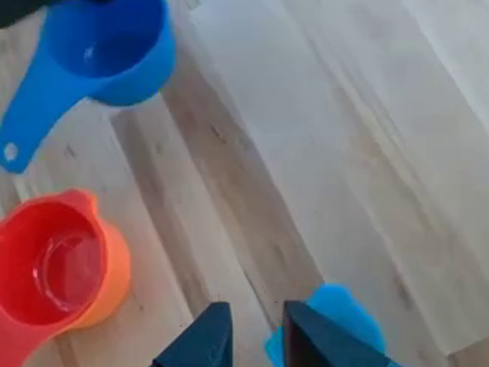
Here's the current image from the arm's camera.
Query: If a perception system reported the blue cup near column 105, row 57's side relative to the gripper in the camera view with left and right swapped by a bug, which side would it report, right or left?
Result: right
Query: Which edge of the orange plastic cup near column 58, row 252, left or right as the camera sees it, should a person grab to hold it at the end nearest the gripper?
Result: right
Query: Which thirds line would the orange plastic cup near column 58, row 252 have to cross the centre of the frame to reach: right or left?
Result: right
